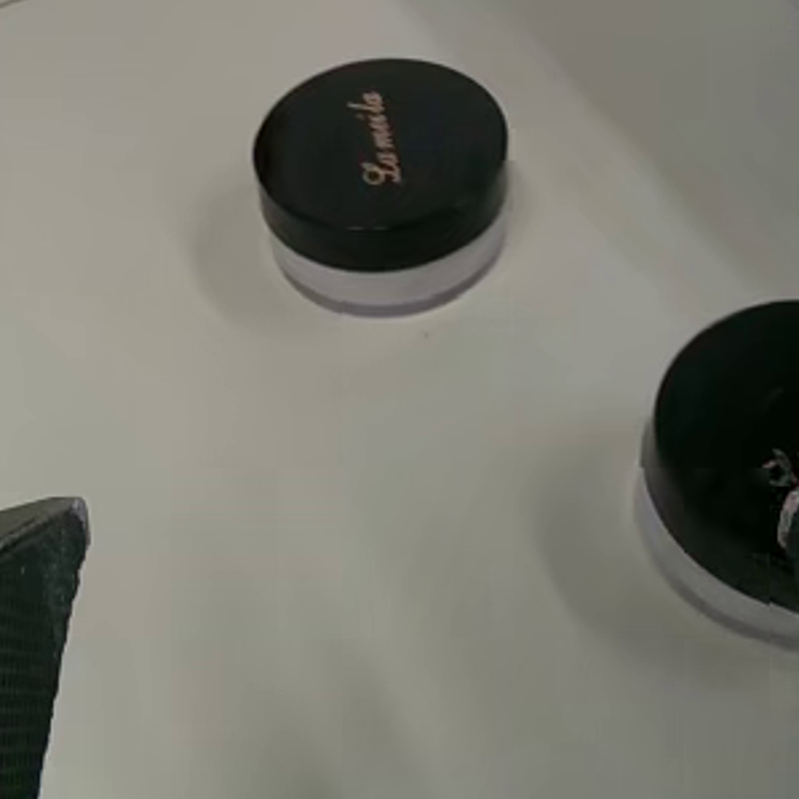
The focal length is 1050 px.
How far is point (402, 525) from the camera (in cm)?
19.1
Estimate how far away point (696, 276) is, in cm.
21.4
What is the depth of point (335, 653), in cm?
17.9
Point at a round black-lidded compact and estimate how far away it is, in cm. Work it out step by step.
Pixel: (380, 158)
Opposite edges: (380, 60), (380, 313)
Apparent size = 313 - 60 = 253 px
True size ≈ 5.4 cm
Distance = focal length * true size / apparent size = 1050 * 5.4 / 253 = 22.4 cm
